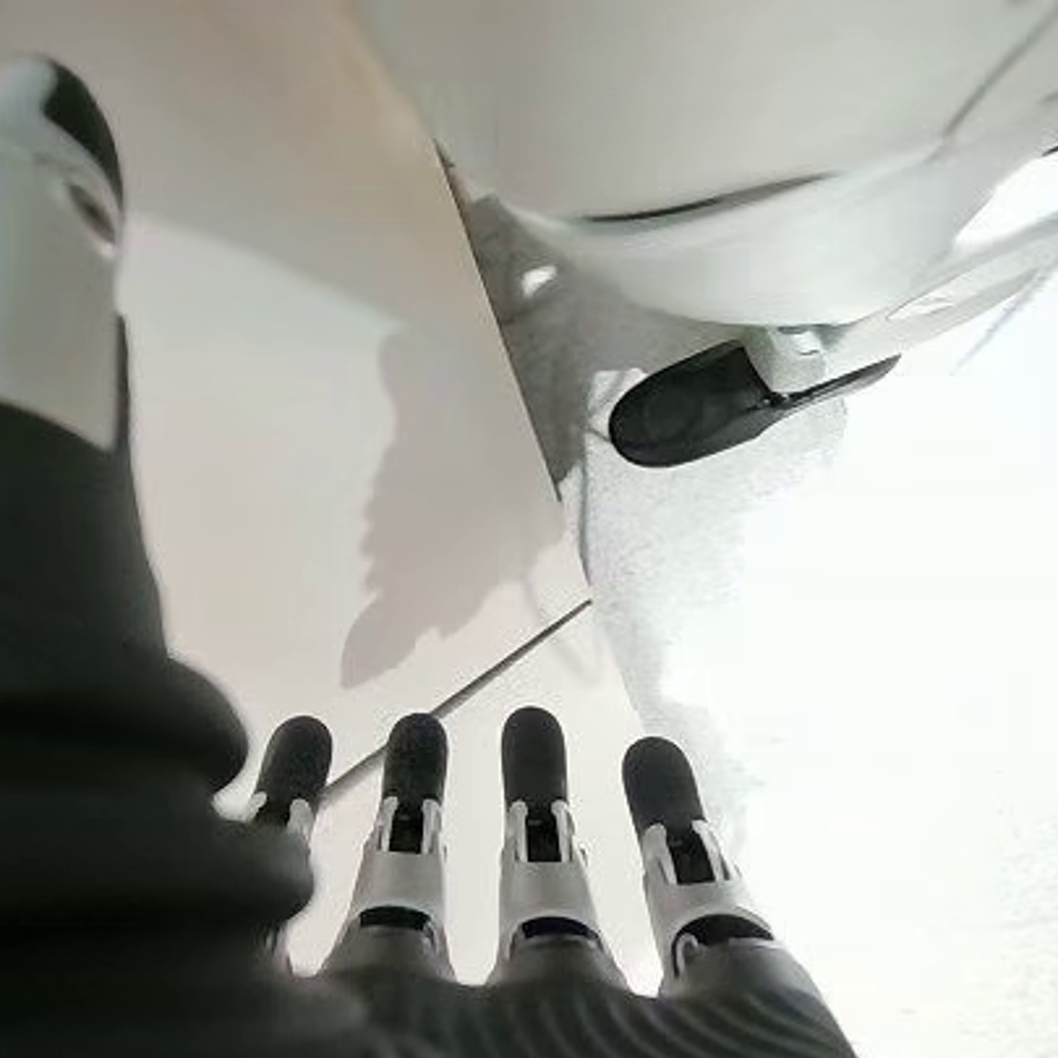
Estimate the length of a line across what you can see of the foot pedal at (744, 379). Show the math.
True size ≈ 6.2 cm
Endpoints: (729, 342), (765, 429)
Apparent size = sqrt((765 - 729)^2 + (429 - 342)^2) = 94 px
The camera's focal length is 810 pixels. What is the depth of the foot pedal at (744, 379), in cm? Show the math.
Depth = focal length * true size / apparent size = 810 * 6.2 / 94 = 53.4 cm
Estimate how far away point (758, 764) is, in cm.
59.2
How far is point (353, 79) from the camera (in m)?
0.404
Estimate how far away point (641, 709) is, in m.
0.614
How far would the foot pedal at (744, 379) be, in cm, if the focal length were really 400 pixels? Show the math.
Depth = focal length * true size / apparent size = 400 * 6.2 / 94 = 26.4 cm
